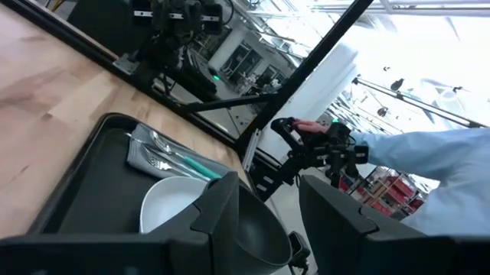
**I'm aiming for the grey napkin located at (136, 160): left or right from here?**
Left

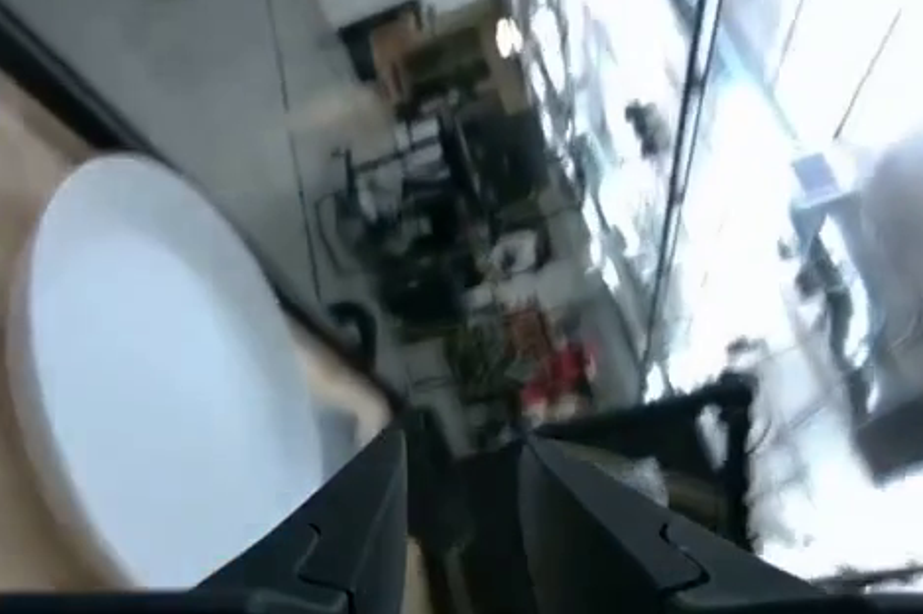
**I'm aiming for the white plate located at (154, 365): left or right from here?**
Left

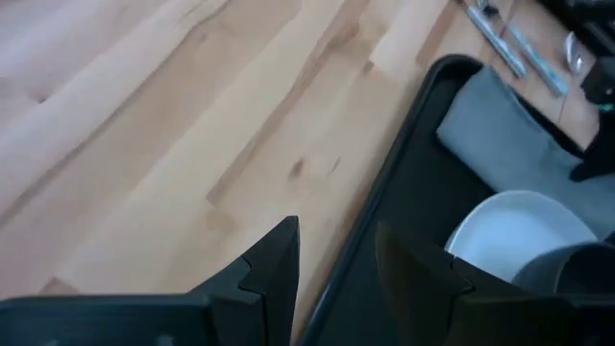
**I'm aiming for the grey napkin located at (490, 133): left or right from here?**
Right

